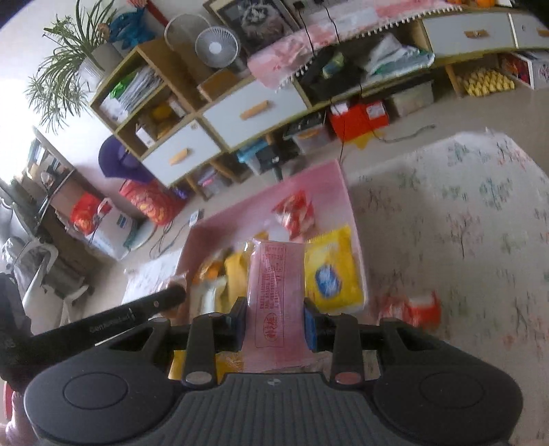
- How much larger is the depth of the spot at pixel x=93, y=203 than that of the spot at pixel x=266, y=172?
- 21.7 cm
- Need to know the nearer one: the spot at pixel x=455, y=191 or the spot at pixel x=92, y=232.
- the spot at pixel x=455, y=191
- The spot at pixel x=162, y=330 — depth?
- 8.2 cm
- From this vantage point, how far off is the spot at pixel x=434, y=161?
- 26.8 cm
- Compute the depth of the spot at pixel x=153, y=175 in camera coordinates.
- 119.7 cm
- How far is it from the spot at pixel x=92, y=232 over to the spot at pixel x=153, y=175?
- 63.5 cm
